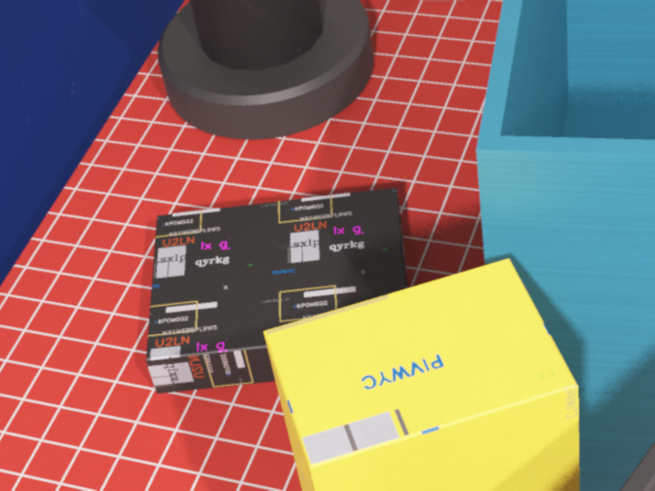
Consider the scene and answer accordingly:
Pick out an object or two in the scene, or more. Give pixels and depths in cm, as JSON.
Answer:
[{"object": "box", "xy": [262, 280], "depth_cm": 76.6}]

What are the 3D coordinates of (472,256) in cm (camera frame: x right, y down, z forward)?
(7.9, 0.6, 79.8)

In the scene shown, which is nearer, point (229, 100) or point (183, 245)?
point (183, 245)

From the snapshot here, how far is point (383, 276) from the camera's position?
0.756m

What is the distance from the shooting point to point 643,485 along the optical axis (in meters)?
0.423

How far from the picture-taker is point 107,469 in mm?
727

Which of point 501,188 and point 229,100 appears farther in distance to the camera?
point 229,100

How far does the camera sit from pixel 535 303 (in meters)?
0.583

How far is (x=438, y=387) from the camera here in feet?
1.669

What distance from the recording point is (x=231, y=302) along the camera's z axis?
29.81 inches

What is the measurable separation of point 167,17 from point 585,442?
0.687 meters

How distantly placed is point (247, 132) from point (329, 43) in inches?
2.98

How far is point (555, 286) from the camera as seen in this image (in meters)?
0.574

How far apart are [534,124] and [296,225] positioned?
0.173 m

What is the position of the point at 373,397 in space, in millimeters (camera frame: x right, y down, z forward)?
(16, 53, 509)

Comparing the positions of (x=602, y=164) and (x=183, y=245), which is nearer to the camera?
(x=602, y=164)

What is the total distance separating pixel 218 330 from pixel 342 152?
175 millimetres

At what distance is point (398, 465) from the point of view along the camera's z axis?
0.504 meters
